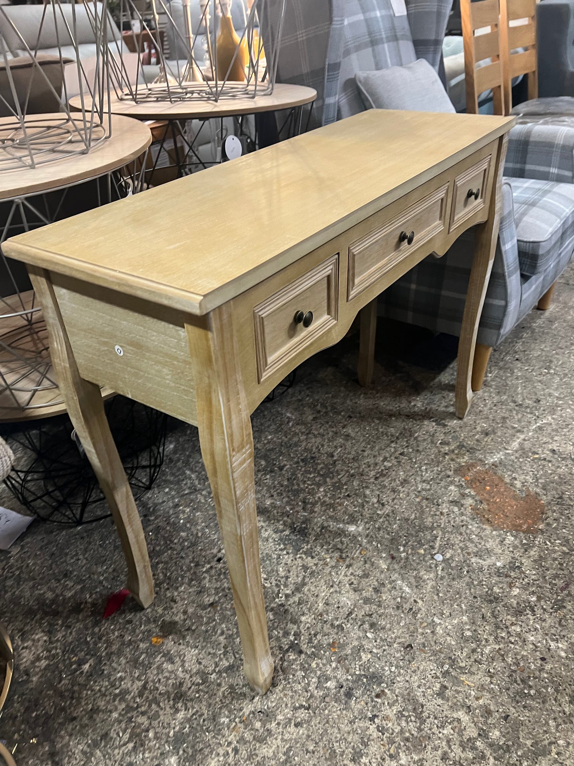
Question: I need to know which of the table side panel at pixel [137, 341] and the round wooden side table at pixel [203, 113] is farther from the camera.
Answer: The round wooden side table.

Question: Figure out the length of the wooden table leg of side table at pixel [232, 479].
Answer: 0.67 meters.

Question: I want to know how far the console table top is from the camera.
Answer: 1.47 meters.

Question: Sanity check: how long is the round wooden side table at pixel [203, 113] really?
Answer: 0.65 meters.

